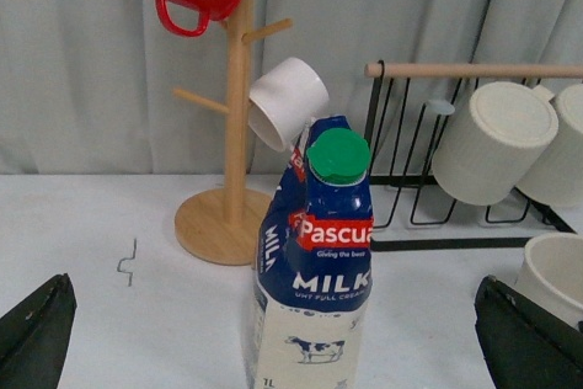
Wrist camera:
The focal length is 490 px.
Q: Can you confirm the cup at (504,128) lies to the right of the end effector?
A: yep
Q: If we only count the gripper's forward direction, how far is the cup at (504,128) from the fingertips?
A: 30.3 centimetres
